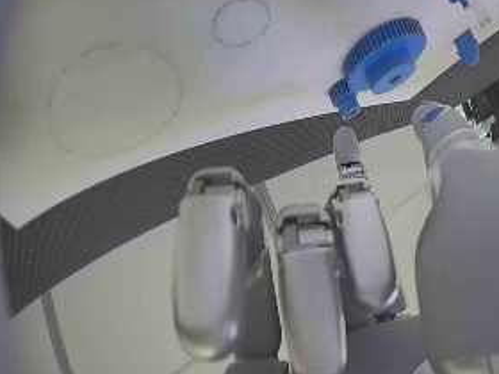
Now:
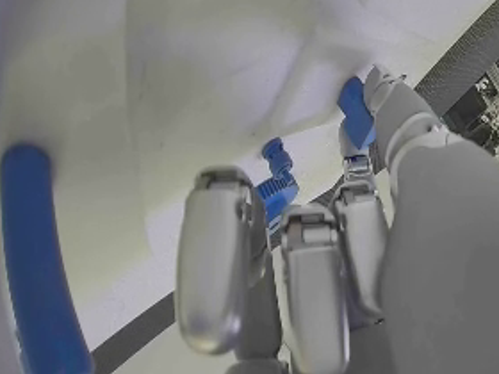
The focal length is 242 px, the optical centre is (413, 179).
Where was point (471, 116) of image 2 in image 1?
out of view
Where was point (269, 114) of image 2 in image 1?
out of view
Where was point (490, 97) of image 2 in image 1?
out of view
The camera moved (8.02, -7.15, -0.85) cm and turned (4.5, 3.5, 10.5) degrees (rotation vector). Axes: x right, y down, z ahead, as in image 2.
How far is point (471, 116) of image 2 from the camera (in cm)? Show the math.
In image 1: out of view, so can't triangulate
Estimated depth ~ 193.5 cm
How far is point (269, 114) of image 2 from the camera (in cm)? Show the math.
In image 1: out of view, so can't triangulate
Estimated depth ~ 10.4 cm
